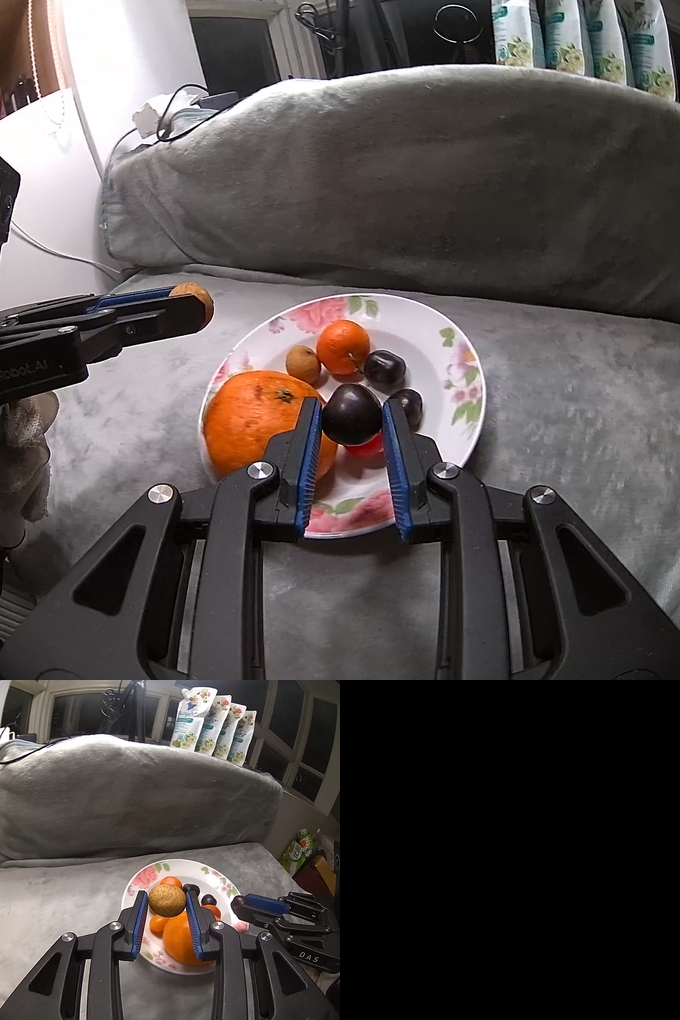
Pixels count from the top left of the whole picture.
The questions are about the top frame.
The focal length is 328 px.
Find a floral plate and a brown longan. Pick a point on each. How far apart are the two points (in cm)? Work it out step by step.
Floral plate: pixel (457, 373), depth: about 18.5 cm
Brown longan: pixel (302, 363), depth: about 22.0 cm
Difference in the image plane: about 9.6 cm
Depth difference = 22.0 - 18.5 = 3.5 cm
Distance = sqrt(difference in the image plane^2 + depth difference^2) = sqrt(9.6^2 + 3.5^2) = 10.2 cm
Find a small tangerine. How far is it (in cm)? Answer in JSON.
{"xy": [344, 346], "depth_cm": 21.4}
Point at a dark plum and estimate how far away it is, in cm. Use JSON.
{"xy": [351, 415], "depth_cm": 11.9}
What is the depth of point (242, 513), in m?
0.062
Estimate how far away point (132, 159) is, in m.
0.360
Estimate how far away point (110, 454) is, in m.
0.208
